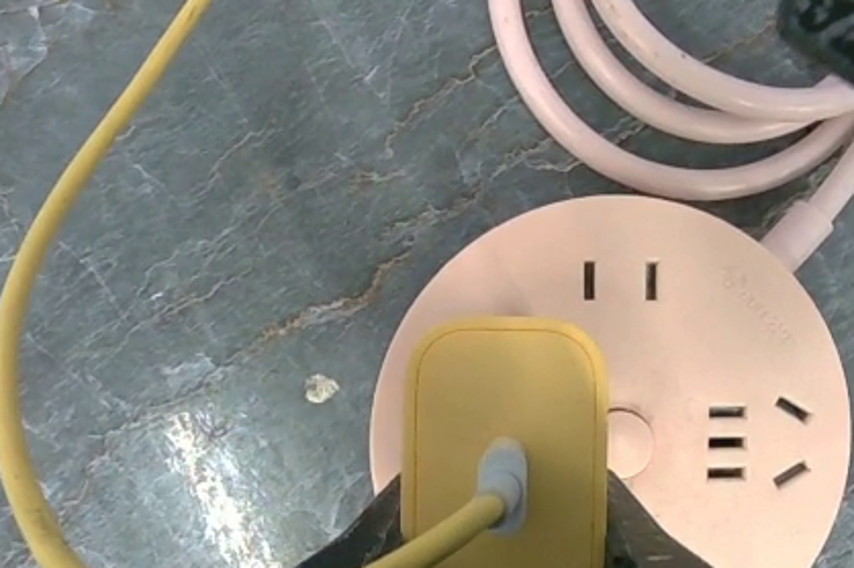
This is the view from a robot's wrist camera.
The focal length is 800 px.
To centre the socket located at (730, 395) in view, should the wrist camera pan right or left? right
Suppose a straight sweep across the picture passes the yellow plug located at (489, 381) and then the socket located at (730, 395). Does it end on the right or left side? right
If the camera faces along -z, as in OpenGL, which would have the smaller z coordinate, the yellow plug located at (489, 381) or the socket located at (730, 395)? the socket
